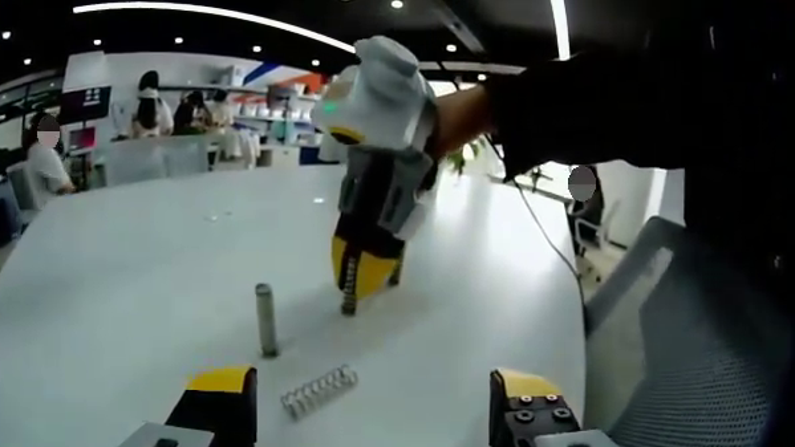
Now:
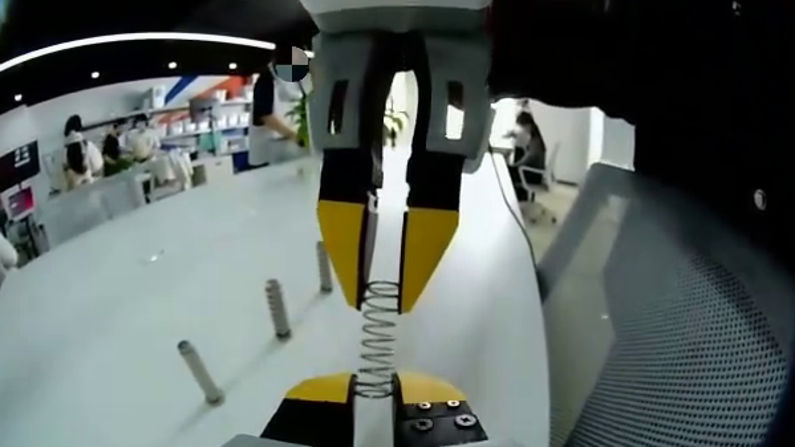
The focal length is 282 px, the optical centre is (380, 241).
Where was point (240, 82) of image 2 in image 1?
[320, 81]
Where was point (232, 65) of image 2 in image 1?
[315, 62]
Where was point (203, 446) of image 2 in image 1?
hidden
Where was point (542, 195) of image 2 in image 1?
[592, 252]
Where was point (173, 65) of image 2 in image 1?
[257, 49]
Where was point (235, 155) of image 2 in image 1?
[303, 149]
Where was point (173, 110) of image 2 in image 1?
[250, 92]
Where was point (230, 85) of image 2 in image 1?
[309, 81]
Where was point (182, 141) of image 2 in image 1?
[253, 123]
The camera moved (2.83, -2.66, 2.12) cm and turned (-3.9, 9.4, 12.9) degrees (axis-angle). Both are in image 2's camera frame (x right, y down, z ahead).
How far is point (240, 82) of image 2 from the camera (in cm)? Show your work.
In image 1: (320, 81)
Lens distortion: too large to triangulate
Estimated depth ≈ 425.0 cm
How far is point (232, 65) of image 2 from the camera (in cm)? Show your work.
In image 1: (315, 62)
Lens distortion: too large to triangulate
Estimated depth ≈ 387.1 cm
